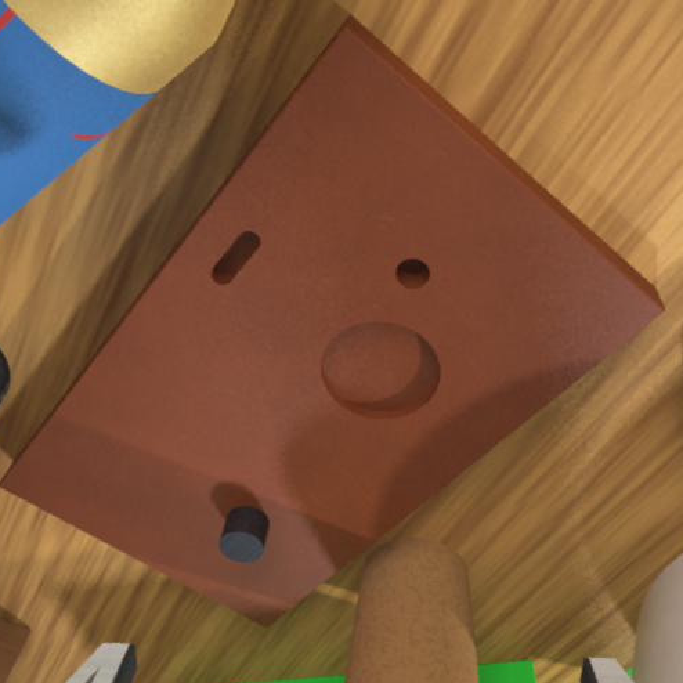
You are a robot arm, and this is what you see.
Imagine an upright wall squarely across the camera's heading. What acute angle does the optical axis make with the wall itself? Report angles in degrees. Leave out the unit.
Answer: 34
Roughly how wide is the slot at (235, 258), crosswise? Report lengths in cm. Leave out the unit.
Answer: 0.5
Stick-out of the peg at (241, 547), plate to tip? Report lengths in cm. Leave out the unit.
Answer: 1.1
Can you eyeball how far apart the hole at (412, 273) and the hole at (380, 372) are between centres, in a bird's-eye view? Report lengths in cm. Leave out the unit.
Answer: 3.1
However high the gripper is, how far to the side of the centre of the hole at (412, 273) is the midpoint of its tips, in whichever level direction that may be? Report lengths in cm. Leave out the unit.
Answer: 2.8
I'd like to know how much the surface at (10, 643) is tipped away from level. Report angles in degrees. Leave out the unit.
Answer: 90
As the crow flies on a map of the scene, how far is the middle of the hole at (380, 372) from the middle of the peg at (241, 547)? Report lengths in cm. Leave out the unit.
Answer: 7.2
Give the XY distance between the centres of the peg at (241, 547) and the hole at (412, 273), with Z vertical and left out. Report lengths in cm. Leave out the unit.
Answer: 10.2
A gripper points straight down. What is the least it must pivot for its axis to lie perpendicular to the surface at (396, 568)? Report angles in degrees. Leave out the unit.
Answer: 87
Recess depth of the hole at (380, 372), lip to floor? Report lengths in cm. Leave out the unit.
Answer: 0.3
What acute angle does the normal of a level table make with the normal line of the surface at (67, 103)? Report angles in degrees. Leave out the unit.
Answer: 41
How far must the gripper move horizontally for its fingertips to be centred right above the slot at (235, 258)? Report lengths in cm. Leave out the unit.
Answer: 4.9
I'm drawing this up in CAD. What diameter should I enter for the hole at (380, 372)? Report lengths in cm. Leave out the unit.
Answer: 3.2
